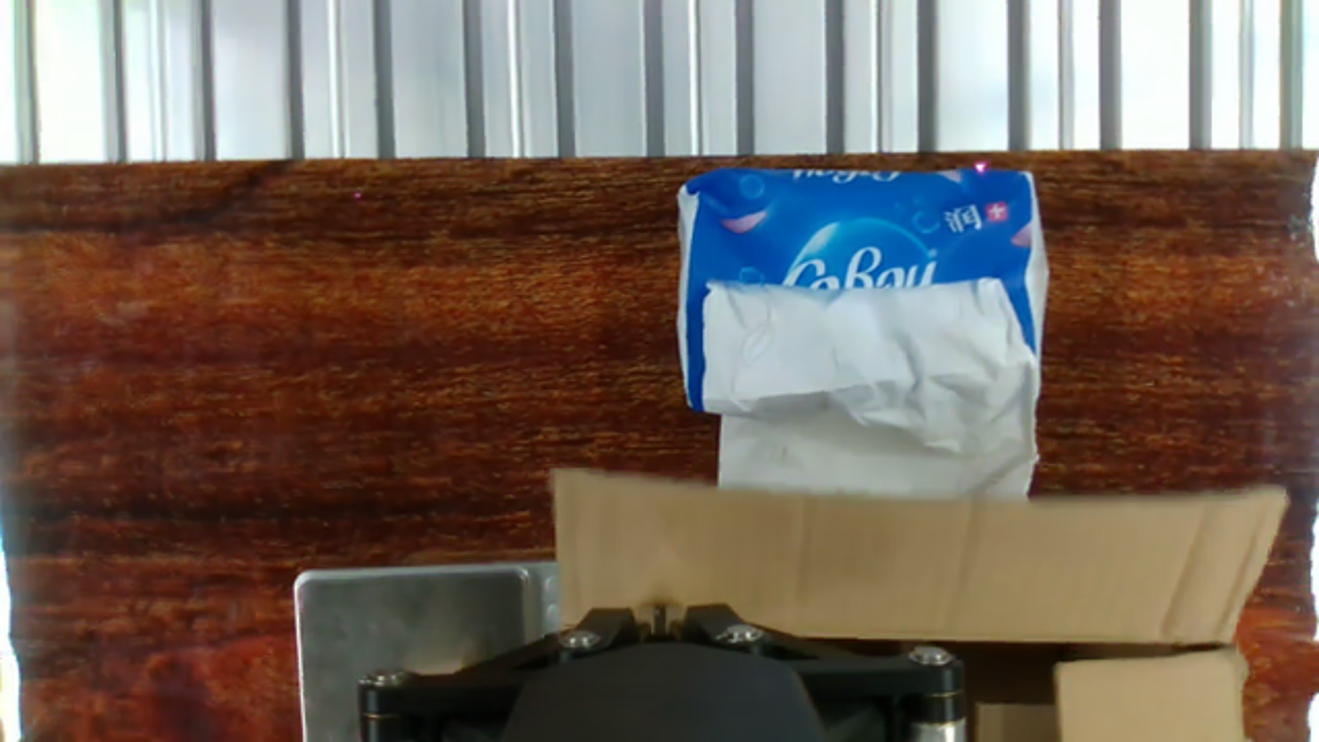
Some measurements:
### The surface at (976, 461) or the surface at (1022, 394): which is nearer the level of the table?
The surface at (976, 461) is lower.

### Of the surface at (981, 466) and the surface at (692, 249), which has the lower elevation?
It's the surface at (981, 466).

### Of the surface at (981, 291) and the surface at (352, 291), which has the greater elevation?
It's the surface at (981, 291).

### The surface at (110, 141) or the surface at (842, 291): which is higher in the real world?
The surface at (842, 291) is higher.

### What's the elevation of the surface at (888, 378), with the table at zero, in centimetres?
Its height is 5.1 cm.

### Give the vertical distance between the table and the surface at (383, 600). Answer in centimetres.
Its height is 1.6 cm.

